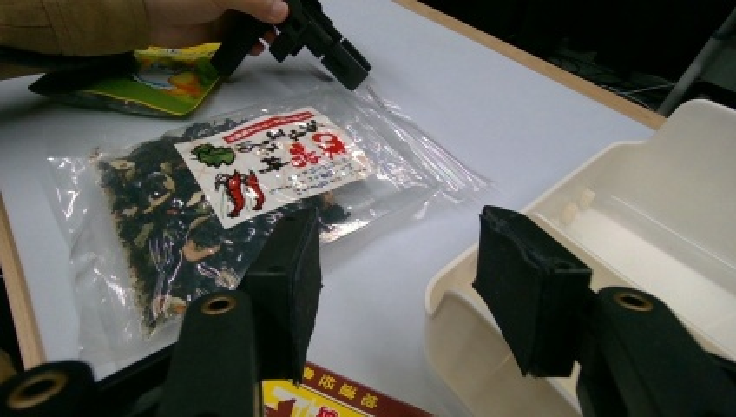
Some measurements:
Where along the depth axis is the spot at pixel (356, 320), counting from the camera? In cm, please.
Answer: 22.7 centimetres
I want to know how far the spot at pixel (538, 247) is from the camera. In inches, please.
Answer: 3.1 inches
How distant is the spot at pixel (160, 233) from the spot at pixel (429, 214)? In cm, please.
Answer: 18.5 centimetres
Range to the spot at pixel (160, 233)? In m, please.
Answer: 0.238 metres
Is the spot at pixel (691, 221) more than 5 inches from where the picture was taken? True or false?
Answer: true
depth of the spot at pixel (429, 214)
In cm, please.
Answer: 28.6 centimetres
